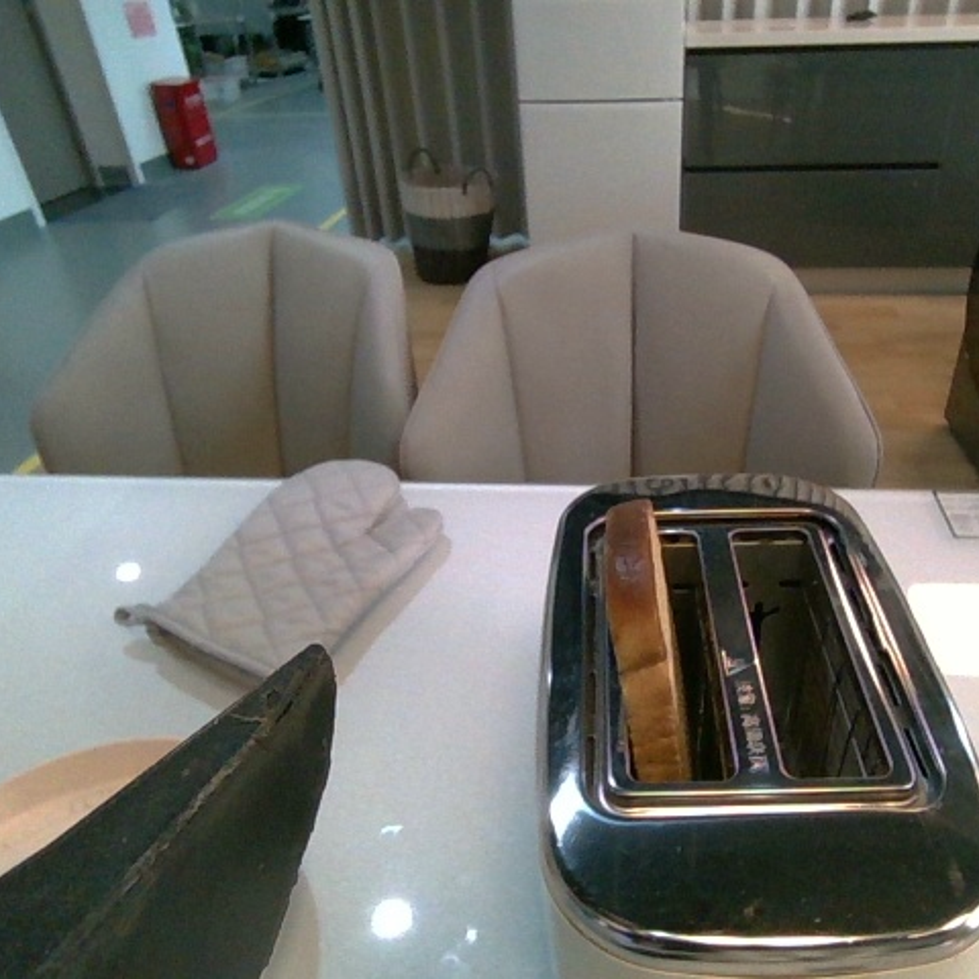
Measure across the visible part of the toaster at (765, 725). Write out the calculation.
True size ≈ 14.8 cm
Edges: (544, 731), (962, 720)
Apparent size = sqrt((962 - 544)^2 + (731 - 720)^2) = 418 px
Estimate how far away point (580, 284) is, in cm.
89.1
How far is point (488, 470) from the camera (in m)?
0.865
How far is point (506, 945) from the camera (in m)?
0.408
